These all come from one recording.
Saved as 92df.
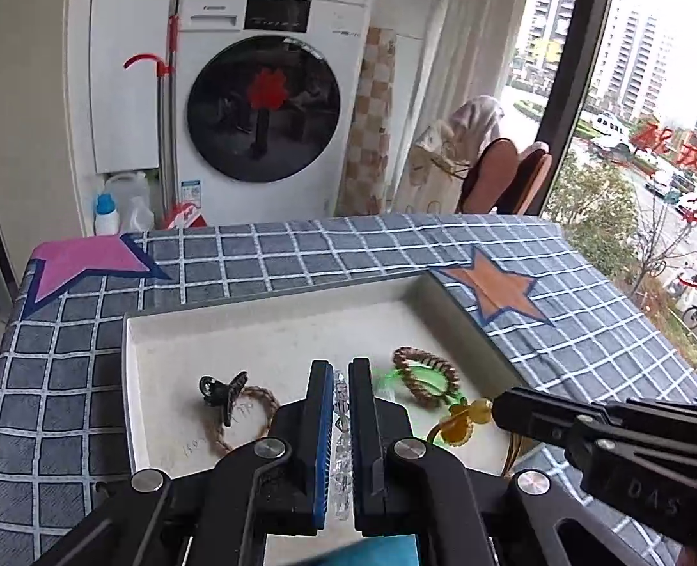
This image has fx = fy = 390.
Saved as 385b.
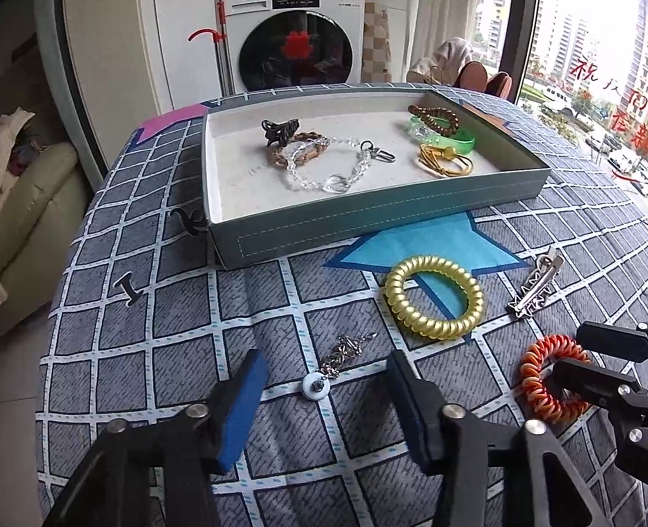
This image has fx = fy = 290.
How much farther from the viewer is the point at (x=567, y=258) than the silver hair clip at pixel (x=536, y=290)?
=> about 1 inch
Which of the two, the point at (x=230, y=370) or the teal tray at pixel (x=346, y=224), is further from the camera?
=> the teal tray at pixel (x=346, y=224)
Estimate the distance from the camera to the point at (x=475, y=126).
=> about 11 inches
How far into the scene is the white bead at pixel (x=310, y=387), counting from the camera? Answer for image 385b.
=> about 4 inches
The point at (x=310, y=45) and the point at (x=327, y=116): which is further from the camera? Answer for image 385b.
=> the point at (x=310, y=45)
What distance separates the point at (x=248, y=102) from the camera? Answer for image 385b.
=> about 11 inches
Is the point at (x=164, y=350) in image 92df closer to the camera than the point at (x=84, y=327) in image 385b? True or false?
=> false
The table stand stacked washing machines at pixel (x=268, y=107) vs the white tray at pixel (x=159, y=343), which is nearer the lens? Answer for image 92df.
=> the white tray
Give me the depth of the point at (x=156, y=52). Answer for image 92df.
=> about 31 inches
